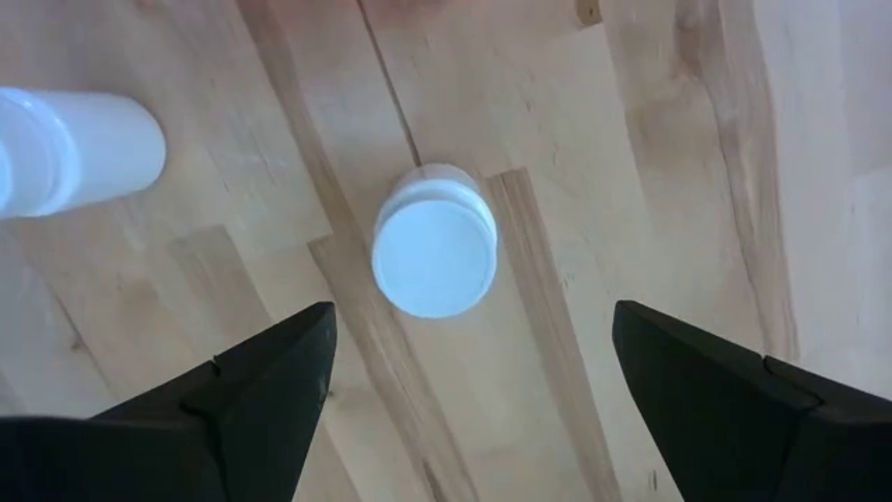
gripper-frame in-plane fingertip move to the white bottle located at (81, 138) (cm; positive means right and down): -12.6, -3.8
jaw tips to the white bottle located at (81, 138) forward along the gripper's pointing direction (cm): 5.0
